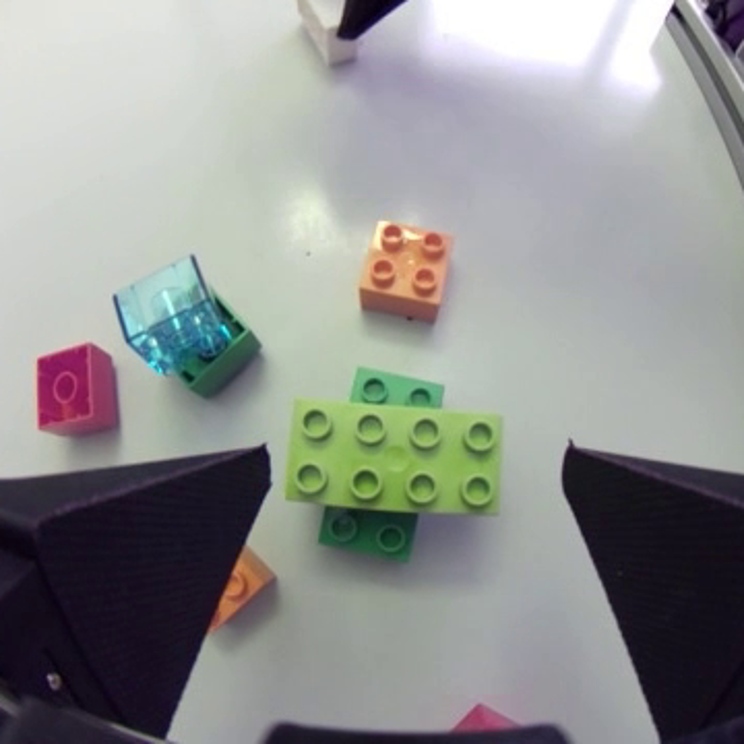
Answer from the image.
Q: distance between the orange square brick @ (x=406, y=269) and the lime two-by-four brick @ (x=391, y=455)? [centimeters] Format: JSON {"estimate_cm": 7.4}
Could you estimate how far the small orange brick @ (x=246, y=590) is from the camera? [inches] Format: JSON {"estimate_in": 5.3}
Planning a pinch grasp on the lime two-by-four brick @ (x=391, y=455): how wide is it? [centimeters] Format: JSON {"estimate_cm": 3.1}
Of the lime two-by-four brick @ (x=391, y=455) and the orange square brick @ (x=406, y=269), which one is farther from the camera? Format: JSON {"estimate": "orange square brick"}
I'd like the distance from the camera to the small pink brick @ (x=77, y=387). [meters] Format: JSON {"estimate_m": 0.152}
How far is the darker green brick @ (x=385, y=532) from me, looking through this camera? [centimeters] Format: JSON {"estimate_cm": 14.6}
